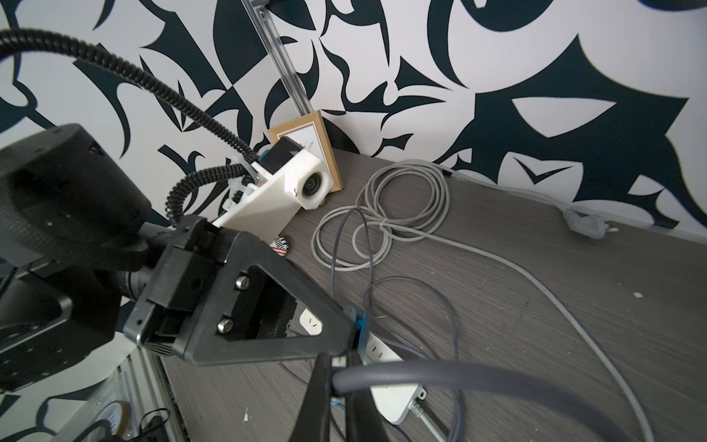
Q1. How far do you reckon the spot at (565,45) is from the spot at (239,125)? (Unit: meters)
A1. about 0.645 meters

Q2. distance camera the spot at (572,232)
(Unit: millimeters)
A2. about 404 millimeters

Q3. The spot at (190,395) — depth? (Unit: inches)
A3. about 20.0 inches

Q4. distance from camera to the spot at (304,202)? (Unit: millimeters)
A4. about 180 millimeters

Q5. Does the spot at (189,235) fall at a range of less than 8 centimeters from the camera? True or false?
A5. false

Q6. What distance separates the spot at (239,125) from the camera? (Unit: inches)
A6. about 25.6 inches

